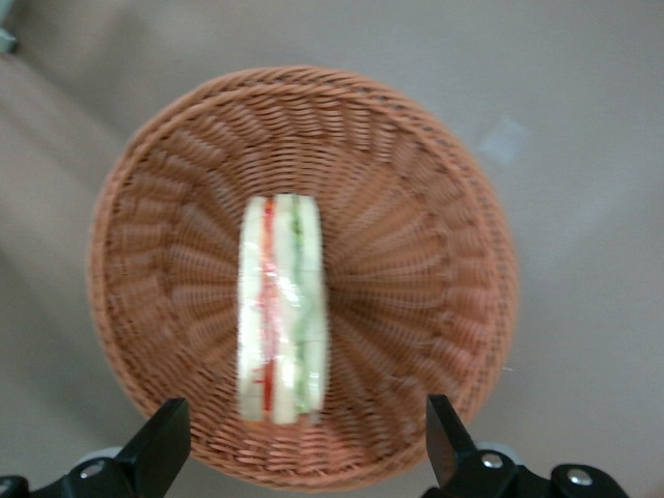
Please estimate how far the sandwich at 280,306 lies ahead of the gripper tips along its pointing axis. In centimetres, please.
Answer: about 6.8 cm
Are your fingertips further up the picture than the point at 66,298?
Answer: no
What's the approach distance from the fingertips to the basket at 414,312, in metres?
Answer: about 0.135 m
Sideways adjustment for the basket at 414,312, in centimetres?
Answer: 7.2 cm right
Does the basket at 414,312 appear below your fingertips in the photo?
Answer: no
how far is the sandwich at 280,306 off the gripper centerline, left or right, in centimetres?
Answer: 1.8 cm left
